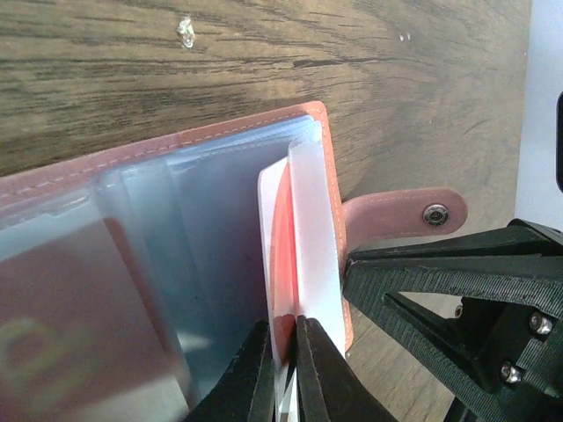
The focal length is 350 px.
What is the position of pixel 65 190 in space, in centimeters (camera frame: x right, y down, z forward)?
(-4.2, -0.5, 6.5)

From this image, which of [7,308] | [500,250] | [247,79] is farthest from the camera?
[500,250]

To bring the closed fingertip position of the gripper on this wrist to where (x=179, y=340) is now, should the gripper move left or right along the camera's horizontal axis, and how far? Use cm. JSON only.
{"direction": "left", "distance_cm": 2.8}

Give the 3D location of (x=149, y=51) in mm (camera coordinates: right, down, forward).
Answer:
(-30, -36, 75)

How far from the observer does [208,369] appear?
98mm

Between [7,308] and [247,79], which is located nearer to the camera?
[7,308]

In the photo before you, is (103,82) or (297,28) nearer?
(103,82)

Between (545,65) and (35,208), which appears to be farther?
(545,65)

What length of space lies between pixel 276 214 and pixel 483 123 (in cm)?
26.2

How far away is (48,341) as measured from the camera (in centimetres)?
6.6

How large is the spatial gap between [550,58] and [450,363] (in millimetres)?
475

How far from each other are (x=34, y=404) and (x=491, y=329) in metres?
0.148

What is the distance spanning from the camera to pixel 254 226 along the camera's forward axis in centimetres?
10.6

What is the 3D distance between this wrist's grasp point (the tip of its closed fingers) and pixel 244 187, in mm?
45

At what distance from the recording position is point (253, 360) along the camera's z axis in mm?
67

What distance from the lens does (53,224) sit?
64 mm

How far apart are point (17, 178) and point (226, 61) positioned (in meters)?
0.056

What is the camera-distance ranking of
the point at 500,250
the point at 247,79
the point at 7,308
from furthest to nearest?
the point at 500,250
the point at 247,79
the point at 7,308

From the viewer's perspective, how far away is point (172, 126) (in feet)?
0.268

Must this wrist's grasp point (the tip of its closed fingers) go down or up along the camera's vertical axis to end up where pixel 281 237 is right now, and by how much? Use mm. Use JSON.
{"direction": "up", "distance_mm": 27}

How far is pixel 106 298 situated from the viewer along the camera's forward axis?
0.074 meters

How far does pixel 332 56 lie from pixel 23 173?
10.3cm

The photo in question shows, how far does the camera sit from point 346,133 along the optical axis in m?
0.137

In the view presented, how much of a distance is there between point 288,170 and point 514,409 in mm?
111

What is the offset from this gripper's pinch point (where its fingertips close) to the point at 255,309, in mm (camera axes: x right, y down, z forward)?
(-10, -4, 15)

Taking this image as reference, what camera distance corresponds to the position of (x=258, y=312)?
11.1cm

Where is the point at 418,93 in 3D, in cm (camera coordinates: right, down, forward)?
(7.1, -6.5, 18.4)
